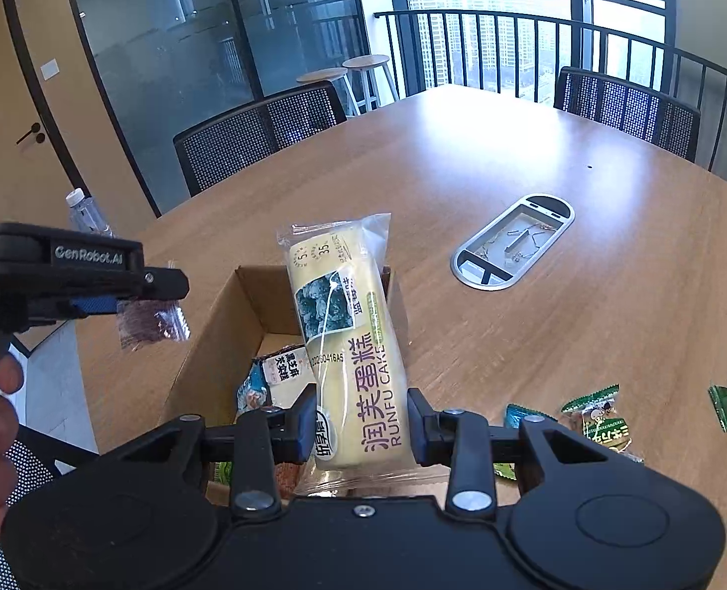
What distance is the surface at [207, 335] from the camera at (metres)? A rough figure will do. 0.29
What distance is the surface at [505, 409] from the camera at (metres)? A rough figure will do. 0.30
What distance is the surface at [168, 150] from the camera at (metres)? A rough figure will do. 1.70
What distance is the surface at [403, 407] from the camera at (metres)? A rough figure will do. 0.12
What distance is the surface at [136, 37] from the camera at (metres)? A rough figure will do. 1.25
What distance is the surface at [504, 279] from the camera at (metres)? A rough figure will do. 0.41
